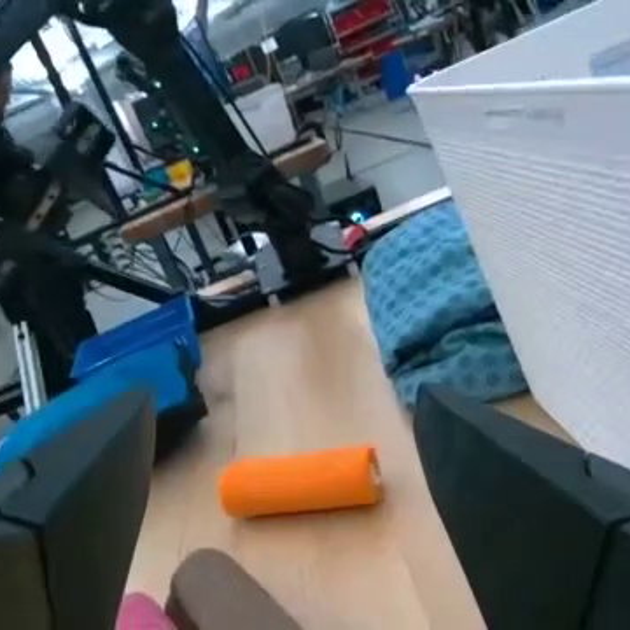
**I'm teleoperating. How do I nudge the gripper in its own frame to get to the orange cylinder at x=324, y=480, in centimetres?**
4.2 right, 16.7 down and 19.9 forward

**How far does the brown textured roll at x=219, y=601 sit from the gripper fingertips, in centimetres? Leave out the unit.**
22.3

